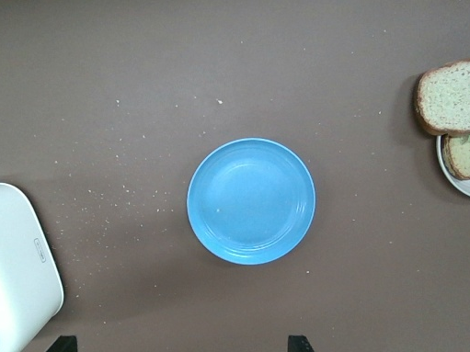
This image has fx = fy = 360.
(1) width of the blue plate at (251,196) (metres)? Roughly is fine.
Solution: Probably around 0.20 metres.
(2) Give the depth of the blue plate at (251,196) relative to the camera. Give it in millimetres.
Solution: Approximately 565 millimetres.
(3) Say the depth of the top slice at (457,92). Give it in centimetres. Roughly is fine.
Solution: The top slice at (457,92) sits about 52 centimetres away.
